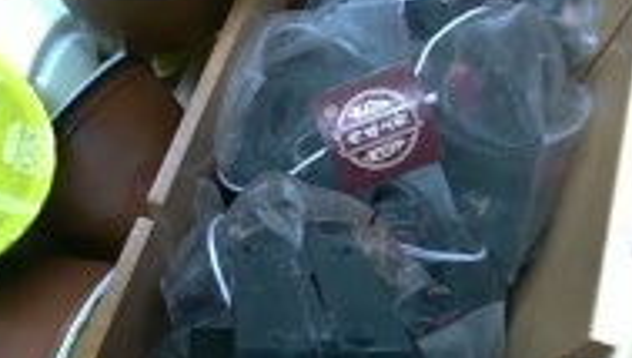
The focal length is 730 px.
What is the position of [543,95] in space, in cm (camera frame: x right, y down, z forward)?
(4.0, -1.5, 13.9)

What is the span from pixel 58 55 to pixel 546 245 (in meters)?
0.11

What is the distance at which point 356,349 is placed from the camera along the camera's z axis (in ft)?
0.26

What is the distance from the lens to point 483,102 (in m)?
0.14

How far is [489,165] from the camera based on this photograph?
14.0 cm

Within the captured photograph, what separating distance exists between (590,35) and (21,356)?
128mm

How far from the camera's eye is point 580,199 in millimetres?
136

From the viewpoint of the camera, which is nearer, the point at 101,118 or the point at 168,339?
the point at 168,339

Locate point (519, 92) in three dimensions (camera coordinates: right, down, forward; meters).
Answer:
(0.037, -0.015, 0.140)

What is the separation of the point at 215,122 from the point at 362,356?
61 millimetres

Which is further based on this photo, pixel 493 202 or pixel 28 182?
pixel 493 202

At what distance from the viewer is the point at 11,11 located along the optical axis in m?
0.15

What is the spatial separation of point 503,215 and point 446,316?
2.2 centimetres

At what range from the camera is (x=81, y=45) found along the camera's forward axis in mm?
157

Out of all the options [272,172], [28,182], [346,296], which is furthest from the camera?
[272,172]

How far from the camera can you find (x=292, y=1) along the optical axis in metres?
0.16

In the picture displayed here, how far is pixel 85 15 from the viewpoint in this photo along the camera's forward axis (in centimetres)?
13.4

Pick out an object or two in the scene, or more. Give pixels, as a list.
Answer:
- clear mesh tea bag (272, 195)
